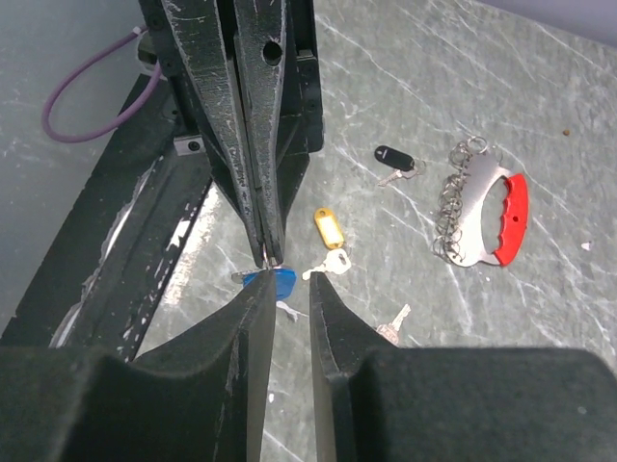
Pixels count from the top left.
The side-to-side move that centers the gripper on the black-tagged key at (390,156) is 10.4 cm right.
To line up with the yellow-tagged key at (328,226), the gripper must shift right.
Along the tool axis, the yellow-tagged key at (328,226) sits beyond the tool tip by 21.3 cm.
